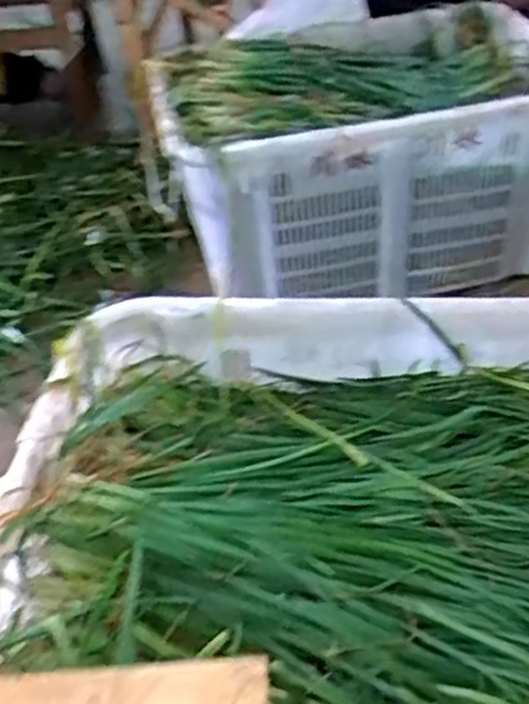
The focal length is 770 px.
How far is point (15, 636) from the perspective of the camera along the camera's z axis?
59.7 cm

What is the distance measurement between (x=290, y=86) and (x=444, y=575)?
85.3cm

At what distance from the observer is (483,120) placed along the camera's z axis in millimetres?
1070

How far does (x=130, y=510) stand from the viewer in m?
0.656

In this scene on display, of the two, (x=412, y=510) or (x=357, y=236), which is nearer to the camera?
(x=412, y=510)

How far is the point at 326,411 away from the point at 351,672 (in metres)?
0.300

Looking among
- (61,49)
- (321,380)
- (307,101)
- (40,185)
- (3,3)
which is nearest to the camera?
(321,380)

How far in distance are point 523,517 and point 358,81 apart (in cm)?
82.8

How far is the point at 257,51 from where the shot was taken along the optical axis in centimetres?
122.1

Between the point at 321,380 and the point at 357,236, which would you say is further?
the point at 357,236

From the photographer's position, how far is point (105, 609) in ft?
2.000

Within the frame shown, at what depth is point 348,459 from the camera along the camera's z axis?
0.696m

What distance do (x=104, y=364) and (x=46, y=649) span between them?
313mm

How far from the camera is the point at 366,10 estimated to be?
1345 millimetres

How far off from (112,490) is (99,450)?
7.8cm

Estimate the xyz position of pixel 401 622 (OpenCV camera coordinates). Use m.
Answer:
(0.102, 0.202, 0.570)

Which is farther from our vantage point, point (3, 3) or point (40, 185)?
point (3, 3)

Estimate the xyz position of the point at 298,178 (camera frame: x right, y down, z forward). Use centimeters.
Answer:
(5.1, -25.4, 113.9)

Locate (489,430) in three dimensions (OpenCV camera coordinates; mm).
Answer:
(215, 75, 732)

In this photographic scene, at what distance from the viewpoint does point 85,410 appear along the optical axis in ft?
2.499

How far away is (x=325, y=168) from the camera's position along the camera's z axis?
114.0 centimetres

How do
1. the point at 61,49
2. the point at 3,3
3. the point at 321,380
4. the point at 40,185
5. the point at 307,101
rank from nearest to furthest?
the point at 321,380 < the point at 307,101 < the point at 40,185 < the point at 61,49 < the point at 3,3

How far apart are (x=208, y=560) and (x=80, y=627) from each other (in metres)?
0.111
